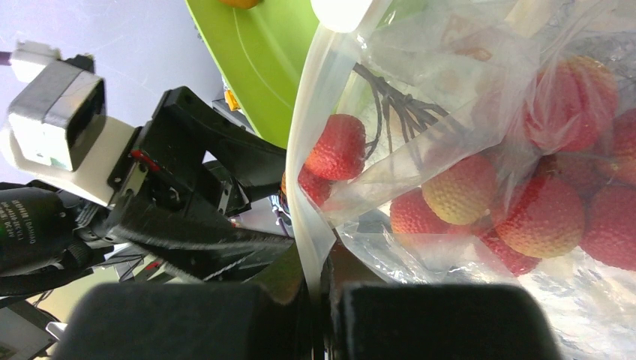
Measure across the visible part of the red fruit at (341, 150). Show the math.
Real size ≈ 3.9 cm
Edges: (327, 178), (358, 120)
Apparent size = √((358 − 327)² + (178 − 120)²) = 66 px
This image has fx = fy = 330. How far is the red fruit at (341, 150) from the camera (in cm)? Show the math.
Depth = focal length × real size / apparent size = 330 × 3.9 / 66 = 19.5 cm
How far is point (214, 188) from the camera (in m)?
0.26
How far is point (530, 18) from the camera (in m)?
0.20
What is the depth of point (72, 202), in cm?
23.0
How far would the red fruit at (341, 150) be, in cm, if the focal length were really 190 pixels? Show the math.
Depth = focal length × real size / apparent size = 190 × 3.9 / 66 = 11.2 cm
